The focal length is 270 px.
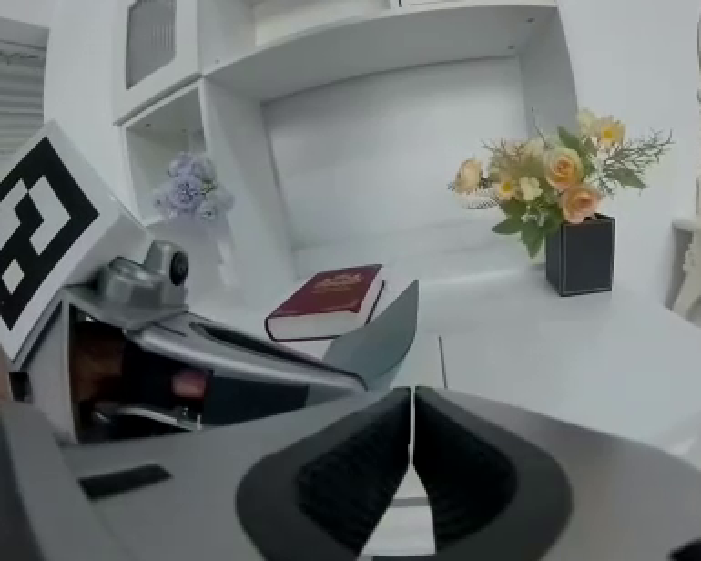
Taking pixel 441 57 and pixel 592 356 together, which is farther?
pixel 441 57

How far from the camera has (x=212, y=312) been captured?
0.667m

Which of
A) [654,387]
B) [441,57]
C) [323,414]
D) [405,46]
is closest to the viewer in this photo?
[323,414]

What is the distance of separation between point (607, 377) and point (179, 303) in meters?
0.362

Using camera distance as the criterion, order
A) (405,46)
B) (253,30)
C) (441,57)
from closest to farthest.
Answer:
1. (405,46)
2. (441,57)
3. (253,30)

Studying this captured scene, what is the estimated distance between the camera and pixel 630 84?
0.345 metres

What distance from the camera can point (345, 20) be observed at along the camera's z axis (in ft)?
1.222

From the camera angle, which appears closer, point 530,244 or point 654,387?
point 654,387

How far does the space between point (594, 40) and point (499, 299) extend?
1.917ft

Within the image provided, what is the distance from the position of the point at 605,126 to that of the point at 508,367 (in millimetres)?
268

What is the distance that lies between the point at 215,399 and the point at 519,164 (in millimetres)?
310

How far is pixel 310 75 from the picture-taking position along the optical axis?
0.570 m

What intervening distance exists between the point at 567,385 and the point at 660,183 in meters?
0.851

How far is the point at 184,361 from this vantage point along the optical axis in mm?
100

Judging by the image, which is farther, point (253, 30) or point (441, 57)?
point (253, 30)

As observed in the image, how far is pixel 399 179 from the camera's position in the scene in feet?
2.247

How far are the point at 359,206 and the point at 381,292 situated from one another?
11.53 inches

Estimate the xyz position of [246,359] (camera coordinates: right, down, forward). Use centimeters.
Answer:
(-4.4, 3.3, 11.5)

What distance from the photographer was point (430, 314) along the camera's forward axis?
424mm

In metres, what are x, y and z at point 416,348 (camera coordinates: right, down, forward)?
(0.082, 0.089, 0.343)

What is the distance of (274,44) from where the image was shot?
0.413 meters

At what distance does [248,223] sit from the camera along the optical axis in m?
0.625

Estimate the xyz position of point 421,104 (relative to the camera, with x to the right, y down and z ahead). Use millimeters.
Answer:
(167, -452, 604)
